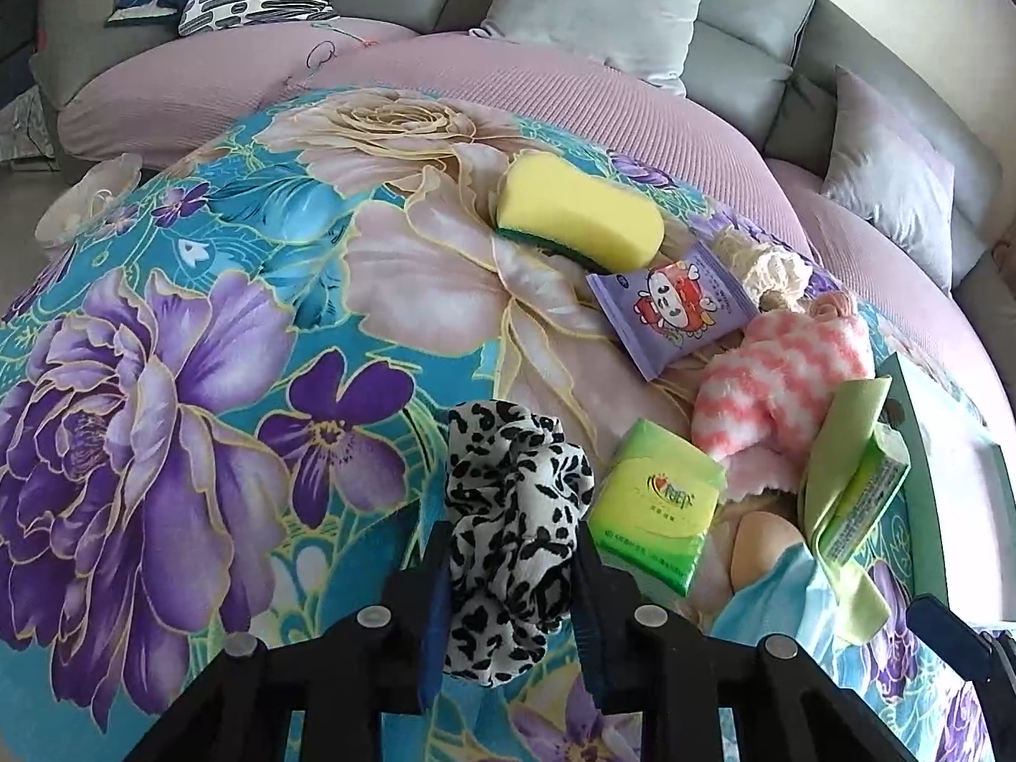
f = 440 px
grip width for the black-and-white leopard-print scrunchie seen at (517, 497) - 3 cm
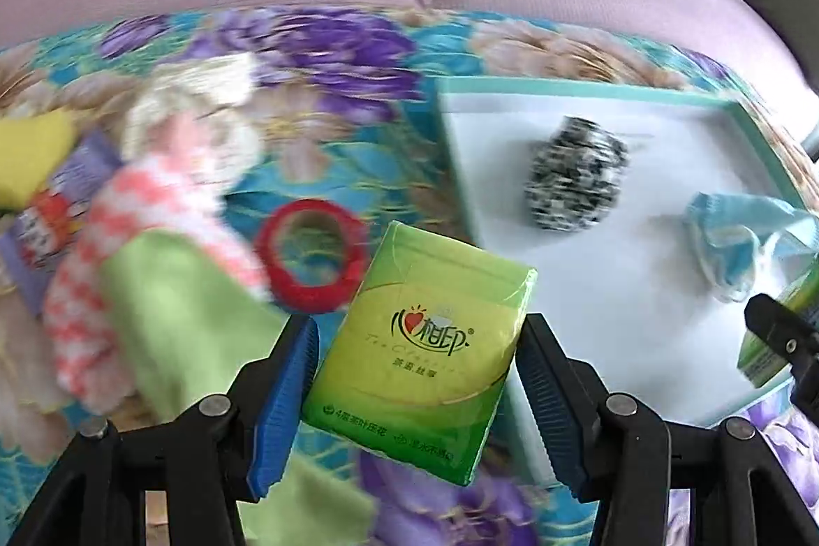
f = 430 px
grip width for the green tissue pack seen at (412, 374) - 4 cm
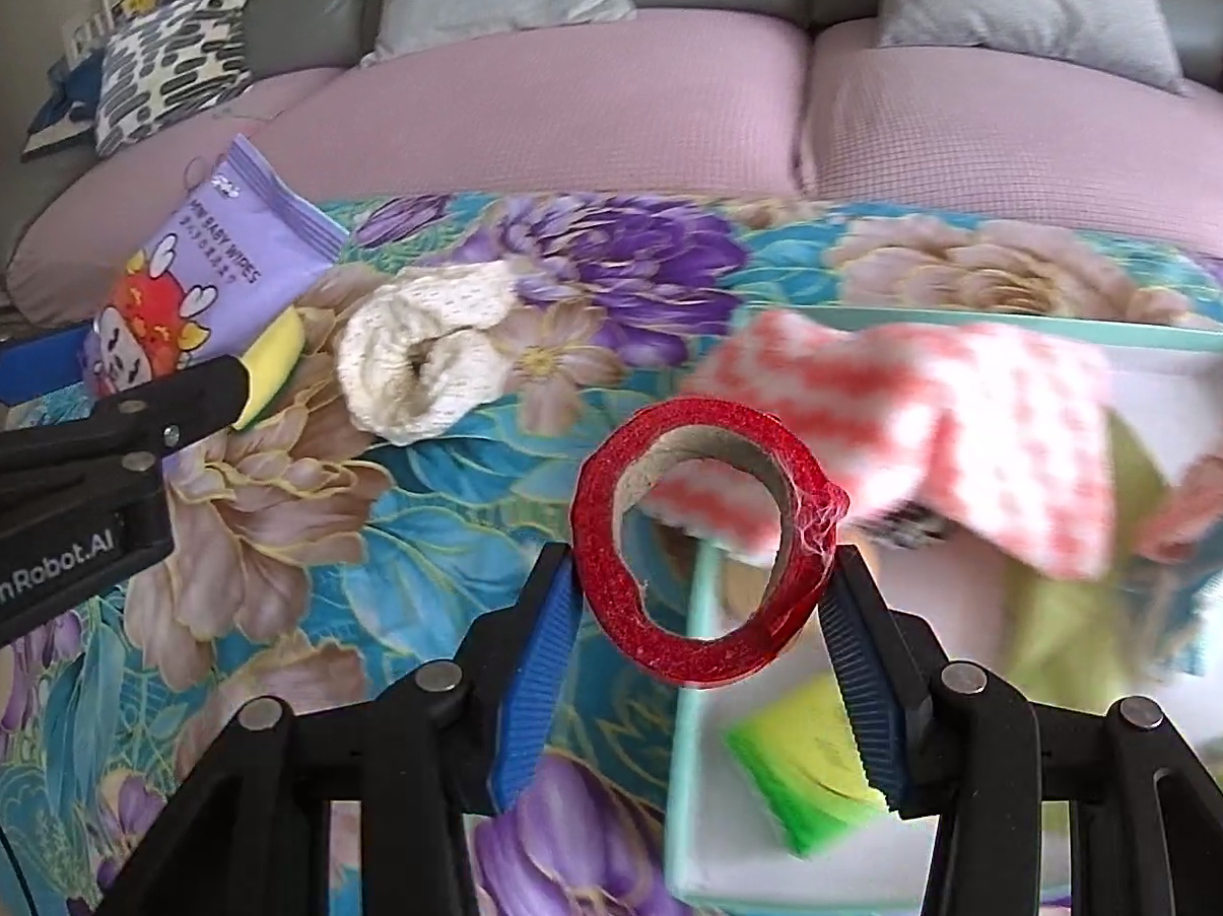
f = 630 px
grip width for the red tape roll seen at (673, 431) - 5 cm
